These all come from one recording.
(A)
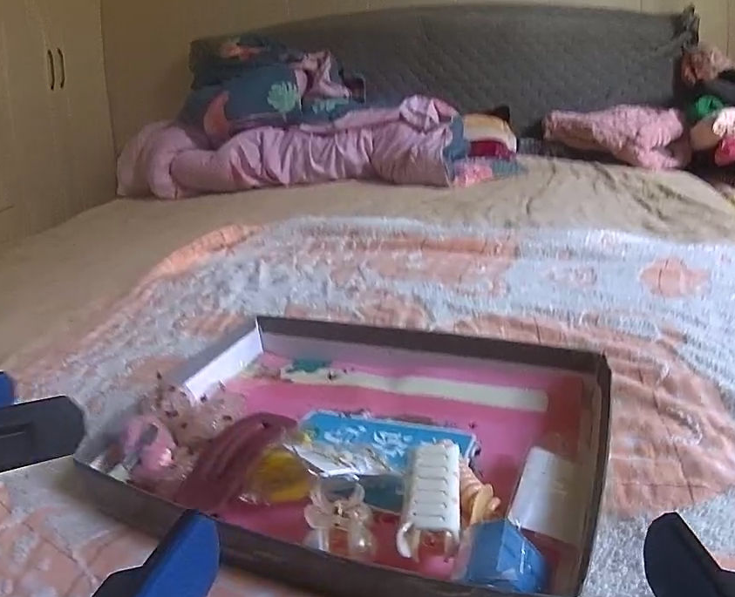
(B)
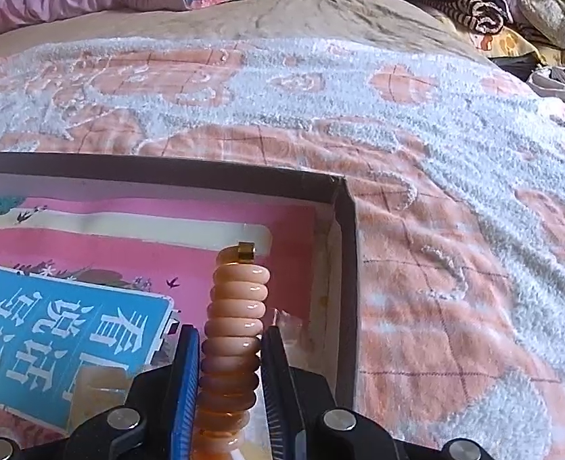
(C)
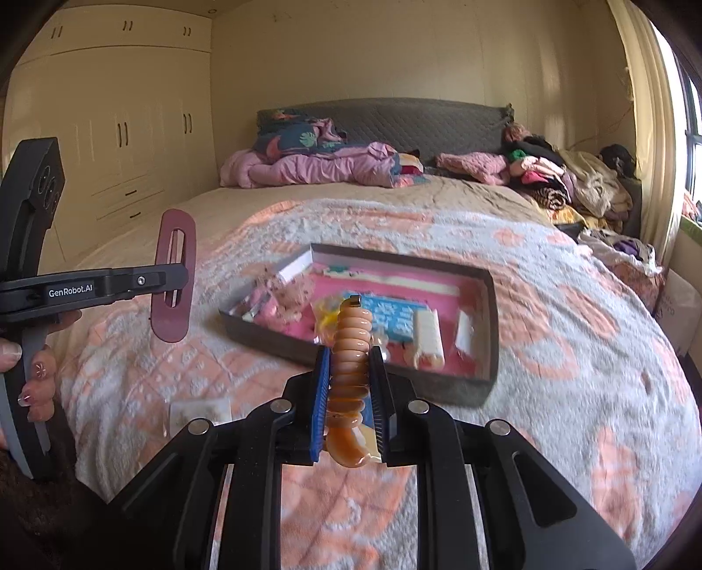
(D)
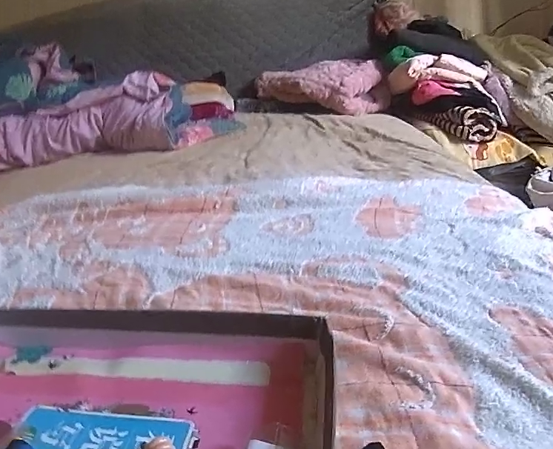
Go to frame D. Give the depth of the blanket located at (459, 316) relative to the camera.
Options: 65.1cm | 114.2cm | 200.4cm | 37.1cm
37.1cm

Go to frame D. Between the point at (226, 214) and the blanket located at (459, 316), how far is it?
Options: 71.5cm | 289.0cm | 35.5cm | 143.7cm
35.5cm

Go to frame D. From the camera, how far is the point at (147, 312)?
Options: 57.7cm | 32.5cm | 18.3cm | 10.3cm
32.5cm

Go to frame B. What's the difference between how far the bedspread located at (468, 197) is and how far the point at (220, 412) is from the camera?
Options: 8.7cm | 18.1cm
18.1cm

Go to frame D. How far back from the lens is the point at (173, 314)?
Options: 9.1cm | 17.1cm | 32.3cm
32.3cm

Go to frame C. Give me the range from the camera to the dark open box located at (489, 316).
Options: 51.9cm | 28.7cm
28.7cm

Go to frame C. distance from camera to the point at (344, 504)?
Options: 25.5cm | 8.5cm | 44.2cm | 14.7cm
14.7cm

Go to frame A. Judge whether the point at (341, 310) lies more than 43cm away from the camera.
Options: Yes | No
Yes

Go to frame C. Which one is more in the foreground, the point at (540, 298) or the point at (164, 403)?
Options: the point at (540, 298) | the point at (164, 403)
the point at (164, 403)

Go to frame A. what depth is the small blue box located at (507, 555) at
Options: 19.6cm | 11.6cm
19.6cm

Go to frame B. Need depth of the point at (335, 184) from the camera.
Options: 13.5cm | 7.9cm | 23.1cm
23.1cm

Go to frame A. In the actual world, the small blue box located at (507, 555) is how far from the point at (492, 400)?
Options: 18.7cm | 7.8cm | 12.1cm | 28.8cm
18.7cm

